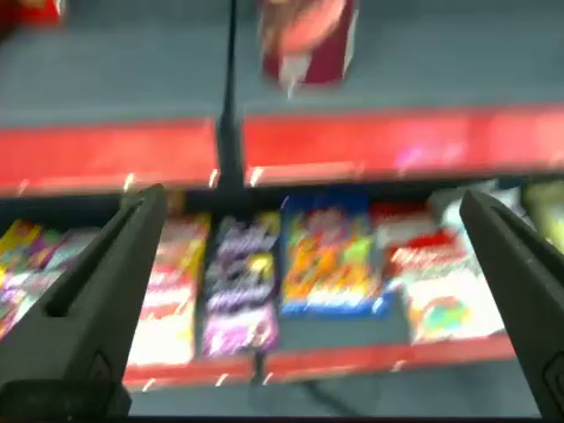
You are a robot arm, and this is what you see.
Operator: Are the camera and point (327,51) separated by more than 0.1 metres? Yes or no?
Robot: Yes
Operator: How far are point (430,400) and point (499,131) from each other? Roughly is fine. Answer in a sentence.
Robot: The distance of point (430,400) from point (499,131) is about 0.81 metres.
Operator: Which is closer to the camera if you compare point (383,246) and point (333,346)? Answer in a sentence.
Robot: Of point (383,246) and point (333,346), the one in front from the camera's view is point (333,346).
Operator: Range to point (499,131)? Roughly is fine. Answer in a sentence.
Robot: From the viewpoint of this photo, point (499,131) is 0.26 metres away.
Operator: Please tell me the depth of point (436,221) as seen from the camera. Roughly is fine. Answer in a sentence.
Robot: The scene depth at point (436,221) is 0.68 metres.
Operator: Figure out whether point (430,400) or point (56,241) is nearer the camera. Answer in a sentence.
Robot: Of point (56,241) and point (430,400), nearest the camera position is point (56,241).
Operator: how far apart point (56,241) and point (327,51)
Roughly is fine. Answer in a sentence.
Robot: Taking depth into account, point (56,241) and point (327,51) are 0.63 metres apart.
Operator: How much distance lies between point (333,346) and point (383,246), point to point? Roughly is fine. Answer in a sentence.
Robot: The distance from point (333,346) to point (383,246) is 0.19 metres.
